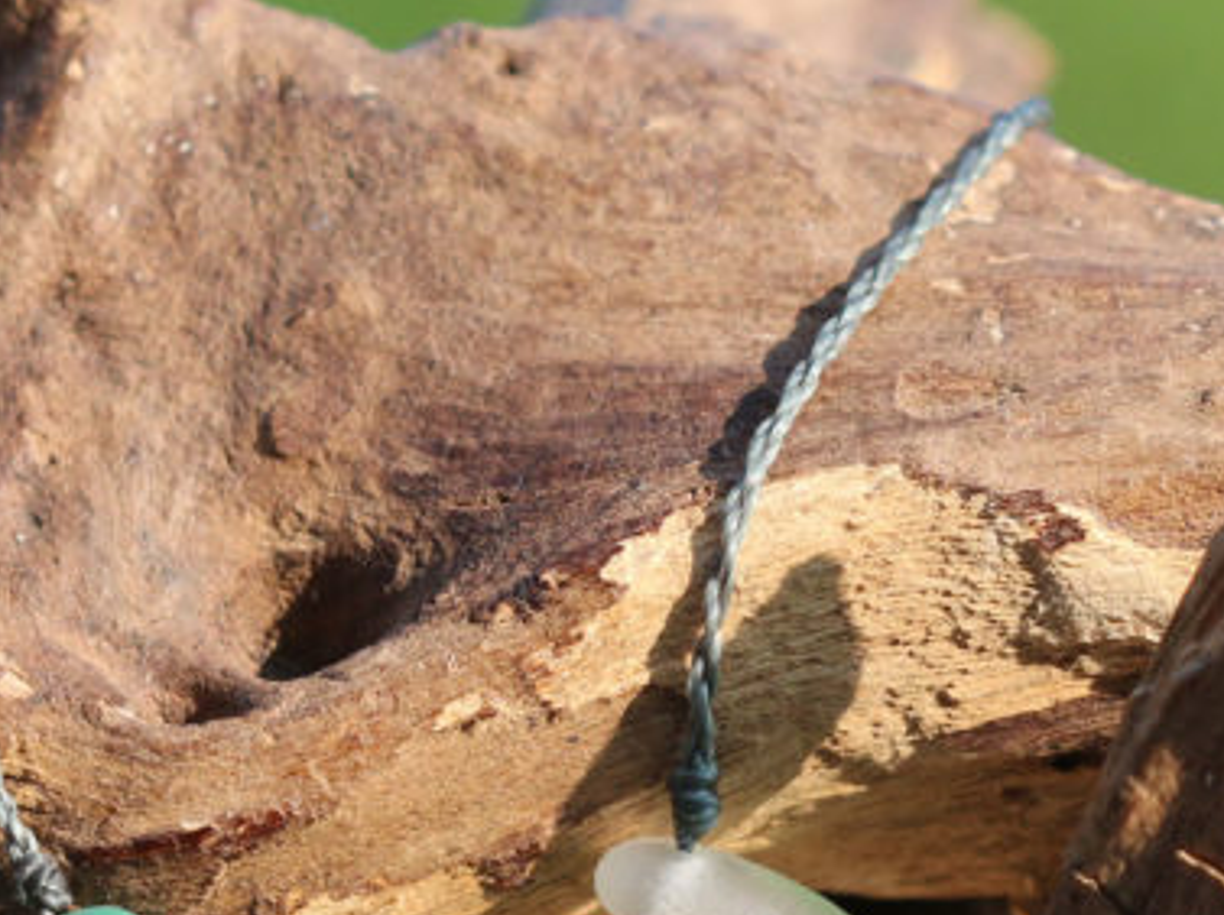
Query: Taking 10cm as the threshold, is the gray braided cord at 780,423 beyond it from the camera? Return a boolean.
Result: True
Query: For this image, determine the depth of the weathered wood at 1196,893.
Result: 19.1cm.
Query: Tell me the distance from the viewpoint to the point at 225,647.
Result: 21.0cm.
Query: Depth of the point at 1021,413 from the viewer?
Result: 20.7cm.
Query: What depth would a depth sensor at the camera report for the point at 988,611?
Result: 20.4cm.
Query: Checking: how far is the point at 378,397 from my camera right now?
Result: 21.4cm.
